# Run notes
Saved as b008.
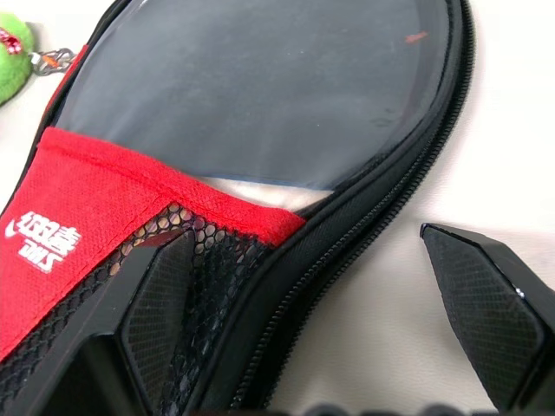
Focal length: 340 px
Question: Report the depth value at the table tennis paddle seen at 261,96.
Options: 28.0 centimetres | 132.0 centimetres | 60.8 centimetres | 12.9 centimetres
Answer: 12.9 centimetres

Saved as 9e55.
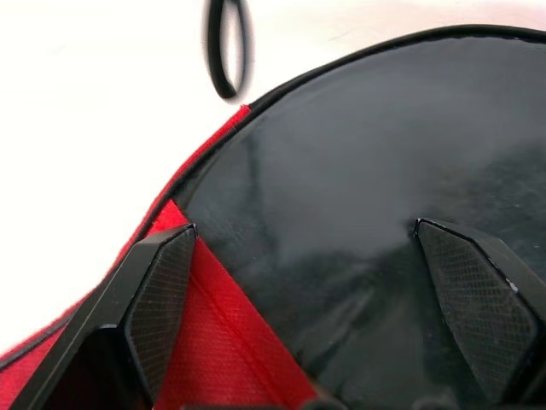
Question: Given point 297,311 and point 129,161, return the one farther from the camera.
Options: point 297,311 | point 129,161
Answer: point 129,161

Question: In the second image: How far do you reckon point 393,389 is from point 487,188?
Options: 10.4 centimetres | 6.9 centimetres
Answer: 6.9 centimetres

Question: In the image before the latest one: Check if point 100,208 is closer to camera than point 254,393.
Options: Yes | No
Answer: No

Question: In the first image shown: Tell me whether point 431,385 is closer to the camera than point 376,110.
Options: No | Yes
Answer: Yes

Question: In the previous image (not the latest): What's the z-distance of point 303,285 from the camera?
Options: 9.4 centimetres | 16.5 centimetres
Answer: 9.4 centimetres

